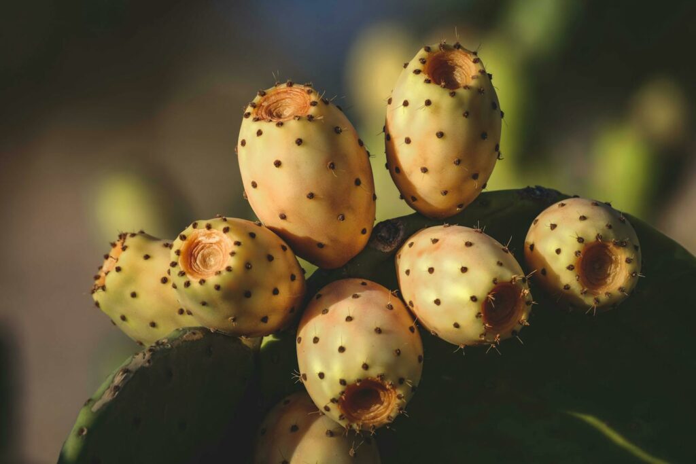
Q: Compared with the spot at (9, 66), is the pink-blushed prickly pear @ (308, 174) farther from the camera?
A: No.
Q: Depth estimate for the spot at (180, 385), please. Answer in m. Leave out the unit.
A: 0.395
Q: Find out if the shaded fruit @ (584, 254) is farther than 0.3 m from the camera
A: Yes.
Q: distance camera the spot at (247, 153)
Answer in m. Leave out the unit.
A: 0.402
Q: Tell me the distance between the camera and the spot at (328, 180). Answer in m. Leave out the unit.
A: 0.400
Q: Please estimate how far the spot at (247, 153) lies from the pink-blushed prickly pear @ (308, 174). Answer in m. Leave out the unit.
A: 0.026
